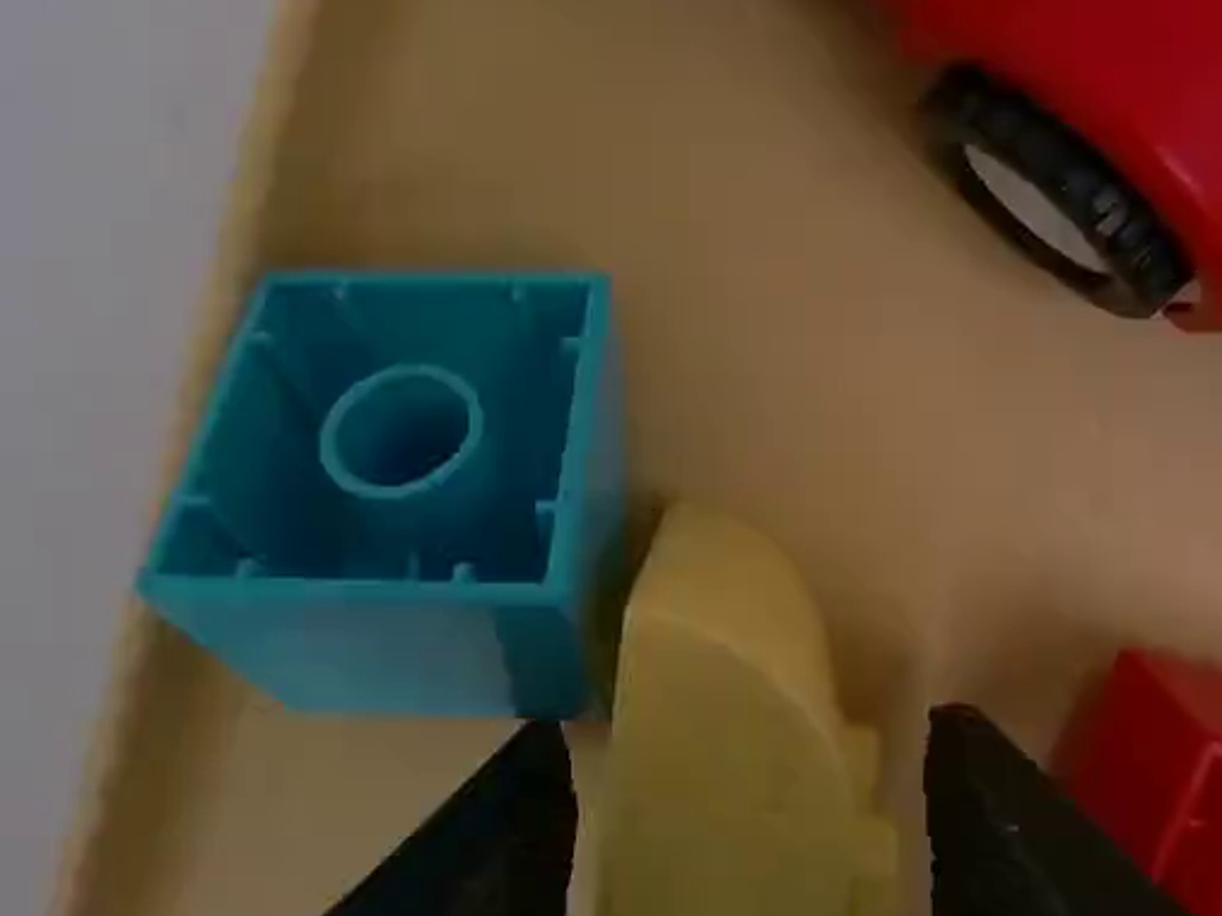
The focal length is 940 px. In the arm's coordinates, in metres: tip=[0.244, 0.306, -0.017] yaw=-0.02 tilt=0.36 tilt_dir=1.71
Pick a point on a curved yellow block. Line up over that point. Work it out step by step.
Curved yellow block: pixel (707, 808)
Spot straight below the gripper: (753, 762)
Error right in the image: about -0.003 m
Error up in the image: about 0.006 m (measured parallel to the ground, though from here the point appears below the landing spot)
Image right, in the arm's axes = (cos(yaw), sin(yaw)) = (cos(-0.02), sin(-0.02)) = (1.000, -0.020)
Image up, in the arm's axes = (-sin(yaw), cos(yaw)) = (0.020, 1.000)
Move = error right * image right + error up * image up = -0.003 * (1.000, -0.020) + 0.006 * (0.020, 1.000) = (-0.003, 0.006) m
Target = tip + move = (0.244, 0.306) + (-0.003, 0.006) = (0.241, 0.312) m
Distance to move = sqrt((-0.003)^2 + 0.006^2) = 0.007 m
Lined up already (within 0.02 m)? 0.007 < 0.02, so yes
